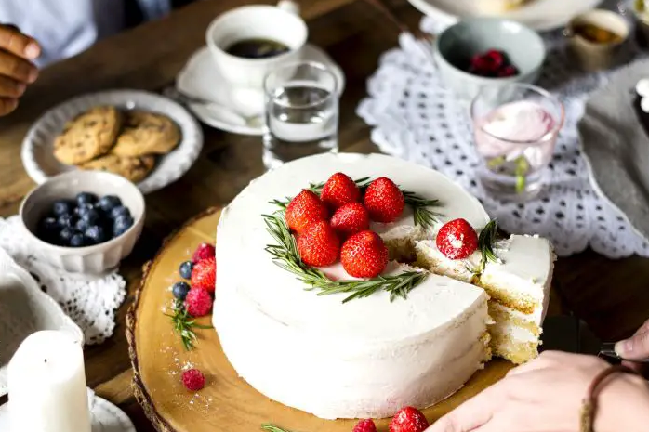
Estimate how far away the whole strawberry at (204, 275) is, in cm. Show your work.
Edges: (209, 257), (209, 292)
Real size: about 7.7 cm
Apparent size = 292 - 257 = 35 px
Focal length: about 1010 px
Depth = focal length * real size / apparent size = 1010 * 7.7 / 35 = 222.2 cm
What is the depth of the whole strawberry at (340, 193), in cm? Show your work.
Edges: (319, 195), (360, 195)
Real size: about 8.6 cm
Apparent size = 360 - 319 = 41 px
Depth = focal length * real size / apparent size = 1010 * 8.6 / 41 = 211.9 cm
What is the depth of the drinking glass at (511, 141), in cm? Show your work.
Edges: (517, 83), (517, 200)
Real size: about 30.3 cm
Apparent size = 200 - 83 = 117 px
Depth = focal length * real size / apparent size = 1010 * 30.3 / 117 = 261.6 cm
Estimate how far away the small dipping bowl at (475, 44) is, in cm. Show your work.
Edges: (433, 56), (546, 56)
Real size: about 32.6 cm
Apparent size = 546 - 433 = 113 px
Depth = focal length * real size / apparent size = 1010 * 32.6 / 113 = 291.4 cm
